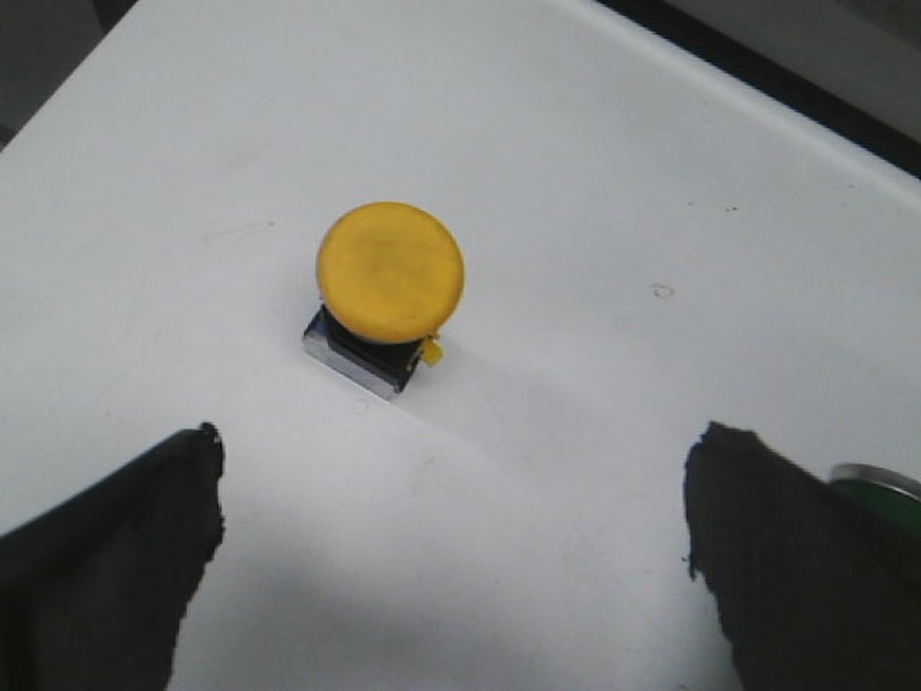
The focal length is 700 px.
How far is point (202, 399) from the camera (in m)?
0.229
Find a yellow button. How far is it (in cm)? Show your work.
Position in the image: (389, 259)
Edge pixels: (317, 272), (462, 272)
Size in pixels = 462 − 317 = 145 px
Real size ≈ 3.7 cm
Depth = focal length × real size ÷ size in pixels = 700 × 3.7 ÷ 145 = 17.9 cm
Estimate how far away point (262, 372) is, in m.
0.236
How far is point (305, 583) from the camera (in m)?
0.218
